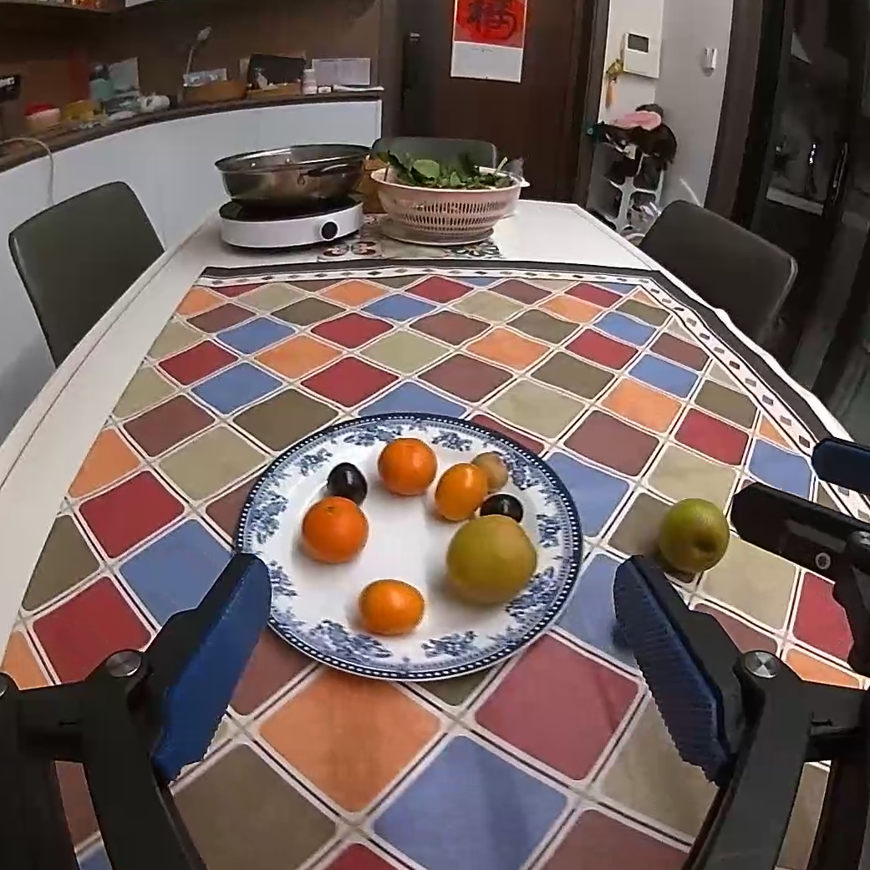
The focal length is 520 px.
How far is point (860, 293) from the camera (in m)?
1.09
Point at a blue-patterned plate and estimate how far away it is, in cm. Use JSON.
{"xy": [273, 518], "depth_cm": 31.9}
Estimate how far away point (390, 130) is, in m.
1.87
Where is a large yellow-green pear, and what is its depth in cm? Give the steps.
Pixel: (489, 558)
Endpoints: (445, 562), (537, 562)
Size in the image = 537 - 445 = 92 px
True size ~ 5.1 cm
Distance from the camera = focal length * true size / size in the image = 520 * 5.1 / 92 = 28.8 cm
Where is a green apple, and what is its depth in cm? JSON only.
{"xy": [692, 535], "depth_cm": 28.9}
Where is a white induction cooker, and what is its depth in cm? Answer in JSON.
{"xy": [289, 221], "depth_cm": 71.4}
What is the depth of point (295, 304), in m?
0.60
